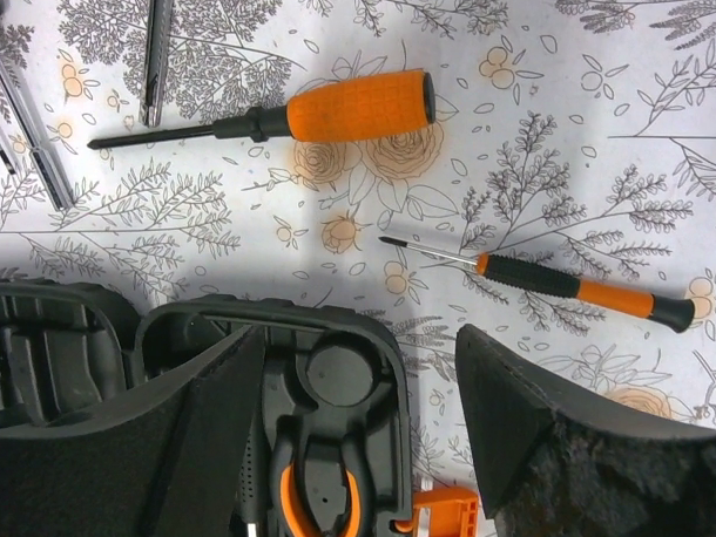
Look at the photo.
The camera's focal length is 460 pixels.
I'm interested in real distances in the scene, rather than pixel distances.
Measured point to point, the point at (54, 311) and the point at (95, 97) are 127 mm apart.
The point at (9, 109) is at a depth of 256 mm.
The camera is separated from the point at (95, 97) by 244 mm.
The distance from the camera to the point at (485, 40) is 200 mm.
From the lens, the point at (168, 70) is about 232 mm away.
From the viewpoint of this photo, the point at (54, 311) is 273 mm away.
